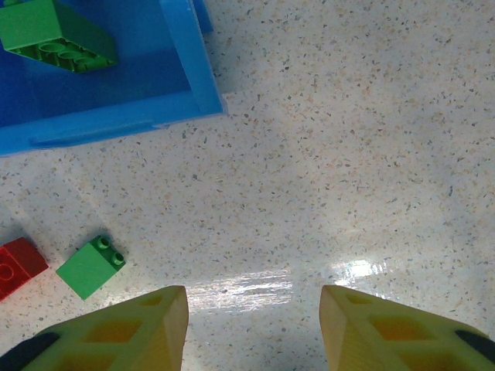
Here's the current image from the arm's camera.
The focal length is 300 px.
To approach the red lego at pixel (21, 262) from the side away from the green brick at pixel (97, 262), do I come in from the right or left, in the camera view? Answer in JSON.
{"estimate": "left"}
Sweeping the gripper from the image's left edge toward its right edge, which object does it meet first, the red lego at pixel (21, 262) or the green brick at pixel (97, 262)? Answer in JSON.
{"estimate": "the red lego"}
